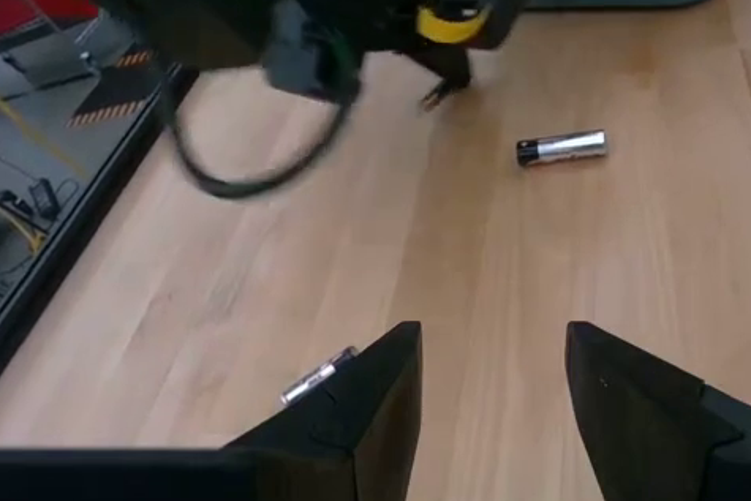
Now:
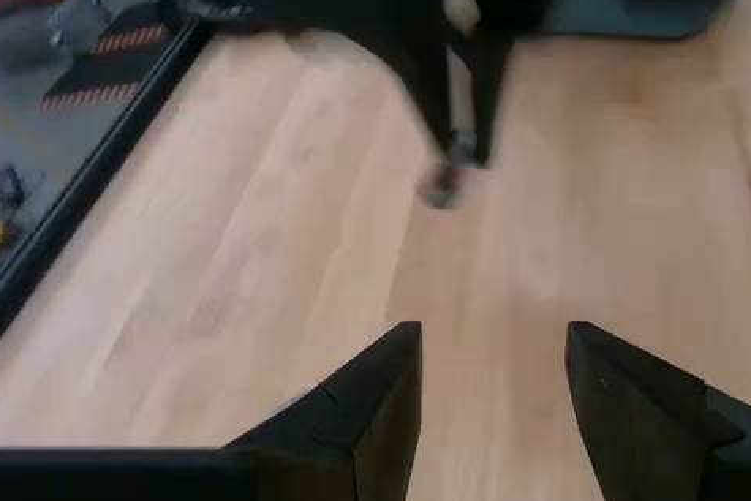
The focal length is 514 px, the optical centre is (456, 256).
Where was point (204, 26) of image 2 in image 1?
hidden
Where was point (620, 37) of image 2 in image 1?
[628, 6]
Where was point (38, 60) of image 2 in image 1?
[69, 77]
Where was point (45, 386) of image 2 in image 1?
[70, 376]
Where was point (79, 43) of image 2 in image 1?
[107, 58]
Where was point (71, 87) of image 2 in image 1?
[100, 102]
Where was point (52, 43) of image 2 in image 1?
[82, 59]
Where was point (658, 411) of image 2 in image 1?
on the gripper
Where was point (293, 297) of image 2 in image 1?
[304, 280]
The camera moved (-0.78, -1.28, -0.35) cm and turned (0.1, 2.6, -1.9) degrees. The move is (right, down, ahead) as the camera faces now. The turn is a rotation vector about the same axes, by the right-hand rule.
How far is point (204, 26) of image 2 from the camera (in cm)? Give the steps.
Match in image 1: hidden, so can't triangulate
Depth ≈ 55.2 cm
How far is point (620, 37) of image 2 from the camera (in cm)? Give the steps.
Match in image 1: (628, 6)
Lens distortion: small
Without the rotation = (628, 6) rotated by (-0.1, -2.6, 1.9) degrees = (610, 16)
Parallax in y = 16 - 37 = -21 px
Pixels from centre = 16 - 256 = -240 px
Depth = (focal length × move down - pixels from centre × move ahead) / parallax = (514 × (-1.28) - (-240) × (-0.35)) / (-21) = (-657.92 - 84) / (-21) = -741.92 / (-21) = 35.3 cm
